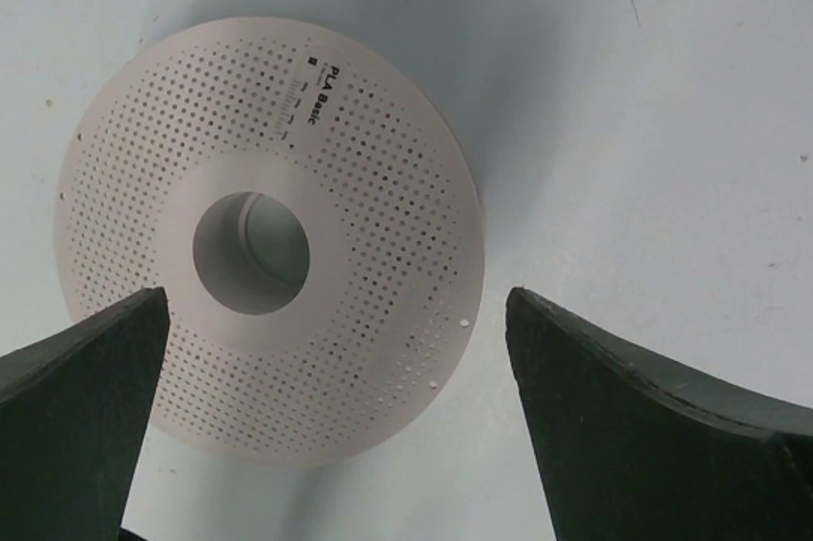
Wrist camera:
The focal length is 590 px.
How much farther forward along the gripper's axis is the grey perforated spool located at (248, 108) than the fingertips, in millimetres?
The grey perforated spool located at (248, 108) is 113 millimetres ahead.
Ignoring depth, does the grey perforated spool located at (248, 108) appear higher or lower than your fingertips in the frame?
In the frame, the grey perforated spool located at (248, 108) appears higher than the fingertips.
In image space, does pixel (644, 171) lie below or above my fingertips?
In the picture, pixel (644, 171) is above the fingertips.
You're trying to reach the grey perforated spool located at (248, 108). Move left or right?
Hmm, left.
